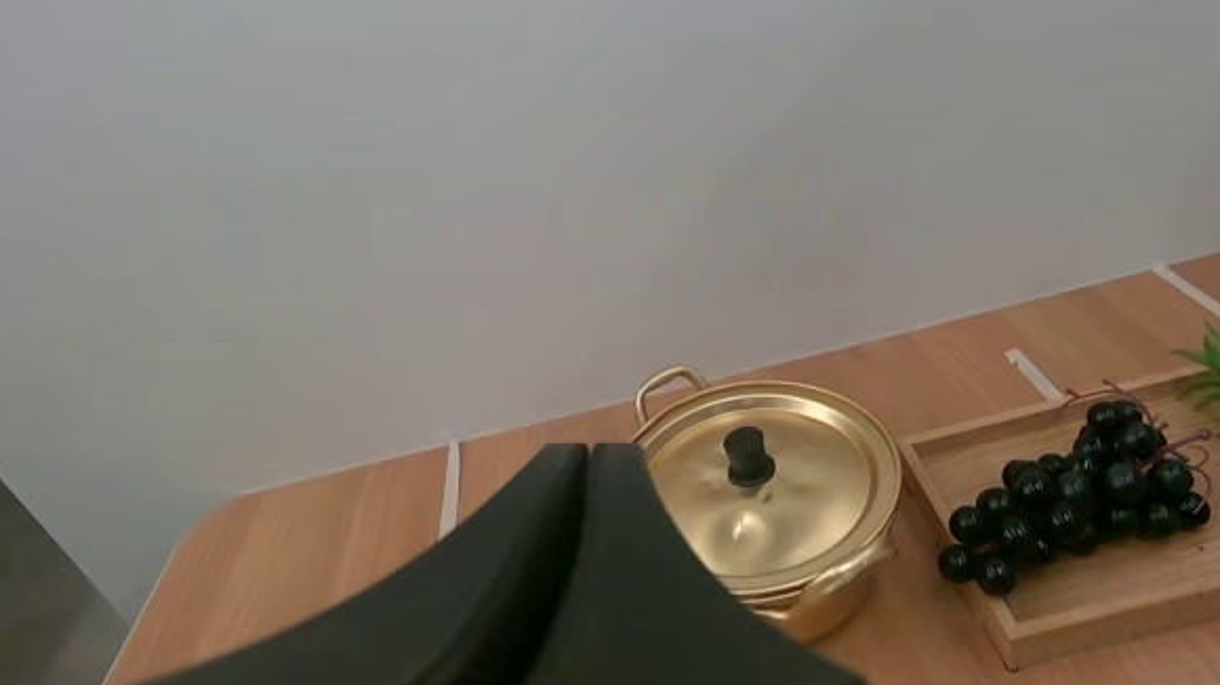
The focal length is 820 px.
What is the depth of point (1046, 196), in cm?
65.2
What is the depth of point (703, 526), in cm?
44.9
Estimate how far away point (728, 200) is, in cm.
61.5
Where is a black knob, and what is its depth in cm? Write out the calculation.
Location: (751, 463)
Edge pixels: (745, 427), (754, 487)
Size in pixels = √((754 − 745)² + (487 − 427)²) = 61 px
Actual size ≈ 3.4 cm
Distance from the camera = focal length × actual size ÷ size in pixels = 820 × 3.4 ÷ 61 = 45.7 cm
